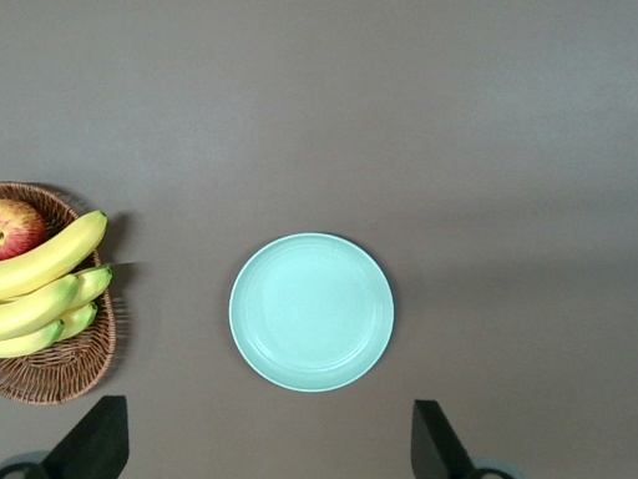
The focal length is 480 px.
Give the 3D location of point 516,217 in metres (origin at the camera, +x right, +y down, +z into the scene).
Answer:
(0.239, -0.026, 0.592)

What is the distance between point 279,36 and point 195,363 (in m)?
0.415

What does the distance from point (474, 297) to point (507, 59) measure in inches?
11.19

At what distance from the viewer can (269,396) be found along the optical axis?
62.3cm

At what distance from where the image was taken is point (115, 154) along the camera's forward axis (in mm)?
579

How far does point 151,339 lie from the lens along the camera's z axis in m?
0.612

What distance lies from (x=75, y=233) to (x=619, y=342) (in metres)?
0.669

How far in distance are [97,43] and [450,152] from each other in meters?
0.437

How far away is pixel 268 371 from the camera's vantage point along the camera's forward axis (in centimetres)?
60.0

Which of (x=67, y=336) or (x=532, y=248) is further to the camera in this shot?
(x=532, y=248)

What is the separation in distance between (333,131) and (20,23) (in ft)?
1.283

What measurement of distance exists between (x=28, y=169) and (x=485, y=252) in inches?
22.51

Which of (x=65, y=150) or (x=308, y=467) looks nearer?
(x=65, y=150)

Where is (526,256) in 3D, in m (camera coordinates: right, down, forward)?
(0.254, 0.021, 0.598)

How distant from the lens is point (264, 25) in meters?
0.559

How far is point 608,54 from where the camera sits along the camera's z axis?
1.855 feet

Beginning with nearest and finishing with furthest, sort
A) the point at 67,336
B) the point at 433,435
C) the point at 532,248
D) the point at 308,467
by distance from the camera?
the point at 433,435 → the point at 67,336 → the point at 532,248 → the point at 308,467

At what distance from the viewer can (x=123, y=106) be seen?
57.1 cm

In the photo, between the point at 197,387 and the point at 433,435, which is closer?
the point at 433,435

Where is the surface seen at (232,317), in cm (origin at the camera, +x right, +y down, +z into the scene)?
(-10.6, 9.5, 58.5)

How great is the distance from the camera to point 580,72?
568mm

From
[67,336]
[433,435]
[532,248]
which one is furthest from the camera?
[532,248]

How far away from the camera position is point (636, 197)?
59.0cm
